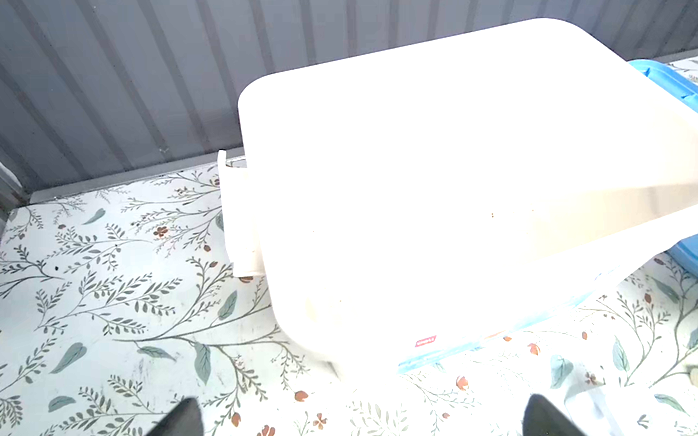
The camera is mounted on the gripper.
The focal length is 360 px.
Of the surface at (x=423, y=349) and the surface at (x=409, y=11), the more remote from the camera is the surface at (x=409, y=11).
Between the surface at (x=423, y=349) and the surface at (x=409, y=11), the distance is 40 centimeters.
